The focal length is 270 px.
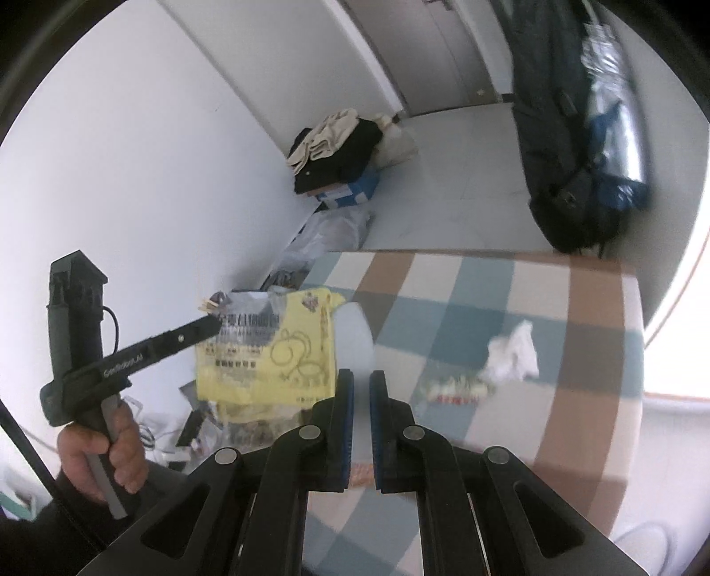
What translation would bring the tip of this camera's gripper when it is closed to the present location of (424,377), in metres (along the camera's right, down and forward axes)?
(0.056, 0.029, 0.116)

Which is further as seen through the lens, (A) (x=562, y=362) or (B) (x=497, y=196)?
(B) (x=497, y=196)

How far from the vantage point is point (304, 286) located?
41.2 cm

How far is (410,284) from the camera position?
0.32 meters

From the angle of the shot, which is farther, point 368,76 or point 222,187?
point 368,76

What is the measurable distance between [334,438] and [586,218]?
1.343 feet

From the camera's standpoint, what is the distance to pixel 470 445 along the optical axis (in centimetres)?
18.8

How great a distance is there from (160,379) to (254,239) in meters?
0.75

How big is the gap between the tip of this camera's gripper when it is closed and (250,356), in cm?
13.5

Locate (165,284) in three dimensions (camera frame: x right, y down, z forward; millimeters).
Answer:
(-765, -87, 858)

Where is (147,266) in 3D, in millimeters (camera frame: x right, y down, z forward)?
(-811, -152, 791)

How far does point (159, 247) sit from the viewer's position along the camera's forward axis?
0.82 metres

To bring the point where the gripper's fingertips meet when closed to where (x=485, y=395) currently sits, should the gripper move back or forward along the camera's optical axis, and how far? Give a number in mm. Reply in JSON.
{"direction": "forward", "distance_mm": 77}

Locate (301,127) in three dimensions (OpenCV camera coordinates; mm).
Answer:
(-346, -1019, 1283)

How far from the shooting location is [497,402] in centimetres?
19.7

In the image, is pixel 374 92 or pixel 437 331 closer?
pixel 437 331

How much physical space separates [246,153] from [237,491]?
1.34 metres

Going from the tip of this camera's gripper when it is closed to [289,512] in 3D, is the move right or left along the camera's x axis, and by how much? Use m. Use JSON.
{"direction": "left", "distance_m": 0.017}

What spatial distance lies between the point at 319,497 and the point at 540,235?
930 mm

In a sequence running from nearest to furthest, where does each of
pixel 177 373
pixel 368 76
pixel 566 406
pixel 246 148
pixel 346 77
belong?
pixel 566 406 < pixel 177 373 < pixel 246 148 < pixel 346 77 < pixel 368 76

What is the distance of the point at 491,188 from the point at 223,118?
1.23 meters

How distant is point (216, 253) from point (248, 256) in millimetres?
161

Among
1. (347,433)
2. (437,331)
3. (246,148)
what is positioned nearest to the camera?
(347,433)

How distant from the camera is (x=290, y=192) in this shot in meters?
1.28

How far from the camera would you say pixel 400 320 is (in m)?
0.29

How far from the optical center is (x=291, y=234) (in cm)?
132.0

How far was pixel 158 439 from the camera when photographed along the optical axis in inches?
32.21
